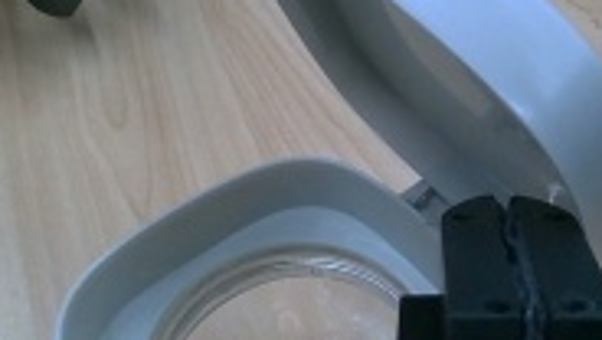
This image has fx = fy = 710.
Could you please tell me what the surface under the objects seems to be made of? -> Light wood or wood-effect laminate
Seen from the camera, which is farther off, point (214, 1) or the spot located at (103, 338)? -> Point (214, 1).
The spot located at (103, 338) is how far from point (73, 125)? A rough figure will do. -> 176 mm.
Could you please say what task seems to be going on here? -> The gripper seems to be reaching towards or handling a grey plastic item, though the exact task isn't clear.
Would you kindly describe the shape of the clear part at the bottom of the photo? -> It appears to be round, with a curved, ridged rim.
